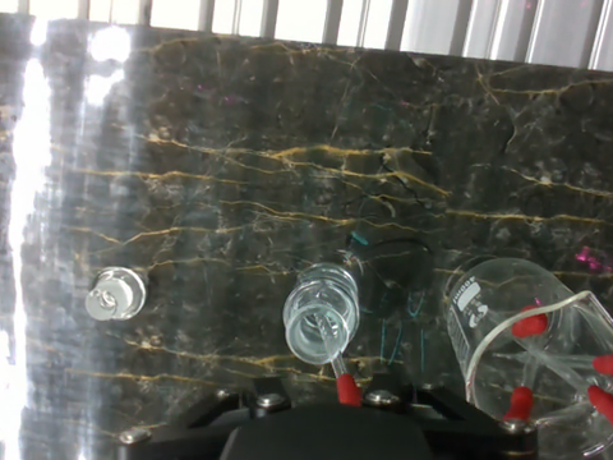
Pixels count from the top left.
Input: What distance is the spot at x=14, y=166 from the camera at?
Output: Estimated at 399 mm.
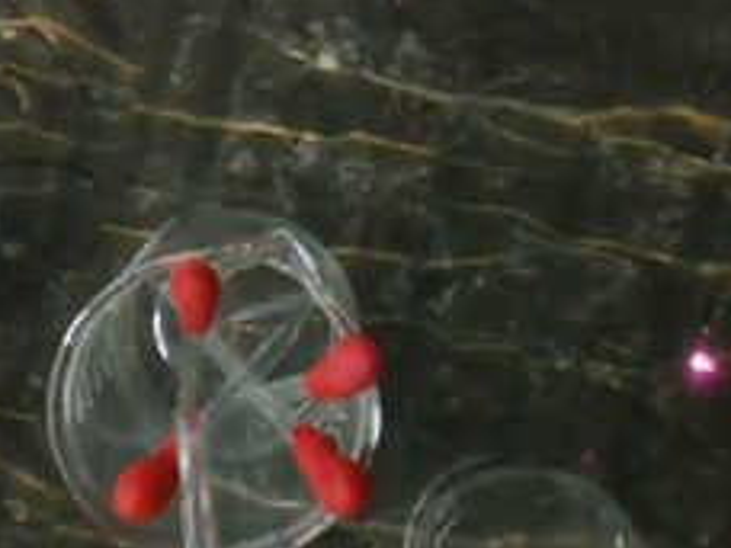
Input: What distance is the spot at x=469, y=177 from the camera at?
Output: Estimated at 469 mm.
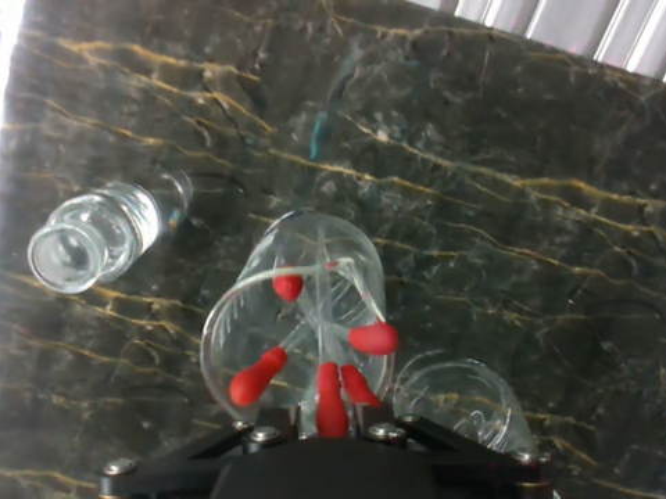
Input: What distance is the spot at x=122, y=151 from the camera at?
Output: Estimated at 359 mm.
